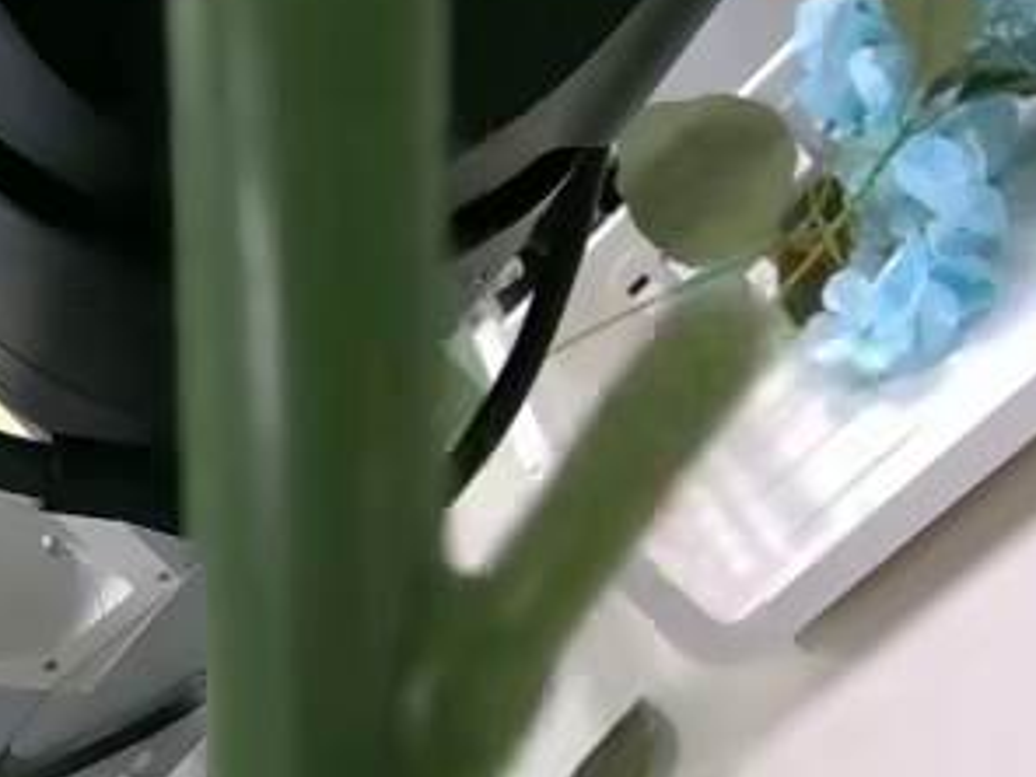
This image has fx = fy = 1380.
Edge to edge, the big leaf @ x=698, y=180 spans 8.4 centimetres.
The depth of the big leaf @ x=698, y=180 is 70.5 centimetres.
